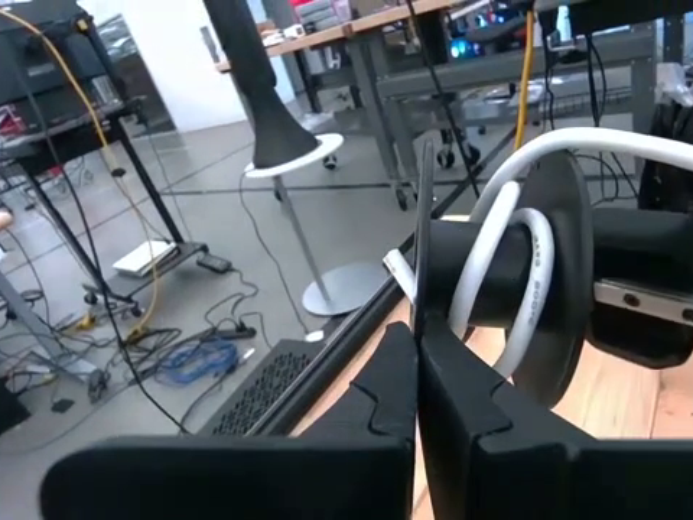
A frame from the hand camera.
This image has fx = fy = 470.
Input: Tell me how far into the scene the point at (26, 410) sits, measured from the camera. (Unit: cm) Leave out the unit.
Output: 205.6
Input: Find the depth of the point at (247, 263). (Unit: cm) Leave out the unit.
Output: 265.2
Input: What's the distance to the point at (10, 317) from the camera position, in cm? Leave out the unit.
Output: 235.3
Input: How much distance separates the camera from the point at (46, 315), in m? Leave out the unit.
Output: 2.761
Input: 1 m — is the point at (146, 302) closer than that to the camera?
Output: Nope
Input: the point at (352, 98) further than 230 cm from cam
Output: Yep
